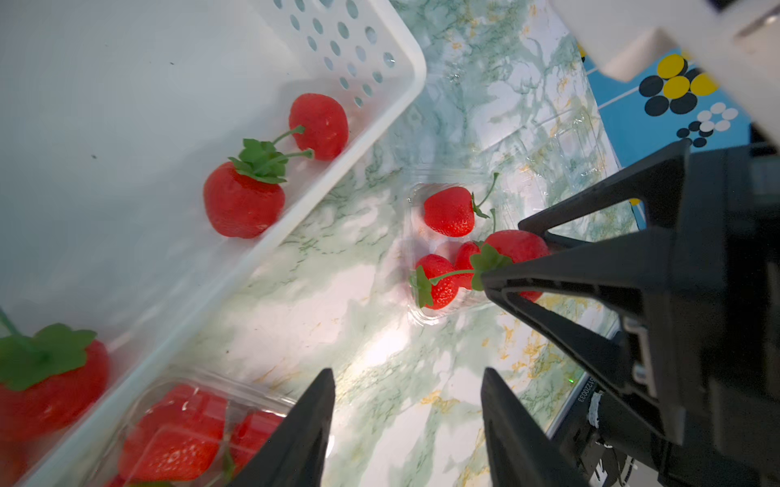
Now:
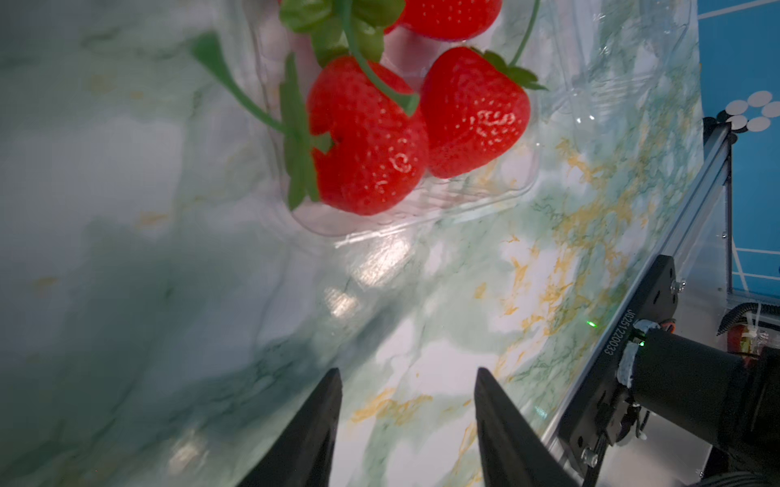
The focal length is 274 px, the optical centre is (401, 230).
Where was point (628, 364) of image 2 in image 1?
[594, 409]
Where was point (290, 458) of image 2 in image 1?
on the gripper
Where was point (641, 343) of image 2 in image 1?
[602, 394]
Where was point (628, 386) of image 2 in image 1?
[596, 427]
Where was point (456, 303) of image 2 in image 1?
[472, 347]
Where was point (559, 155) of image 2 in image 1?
hidden
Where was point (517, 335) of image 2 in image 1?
[509, 373]
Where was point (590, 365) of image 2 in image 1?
[567, 408]
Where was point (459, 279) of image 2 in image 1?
[473, 333]
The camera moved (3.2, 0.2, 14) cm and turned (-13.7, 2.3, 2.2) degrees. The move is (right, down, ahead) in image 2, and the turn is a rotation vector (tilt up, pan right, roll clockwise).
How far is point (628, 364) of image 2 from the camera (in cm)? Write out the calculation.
In image 1: (594, 409)
Lens distortion: small, but non-square pixels can throw off triangulation
Depth: about 22.3 cm
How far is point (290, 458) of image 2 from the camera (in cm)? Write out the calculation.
In image 1: it moves with the camera, so can't triangulate
Depth: about 6.0 cm
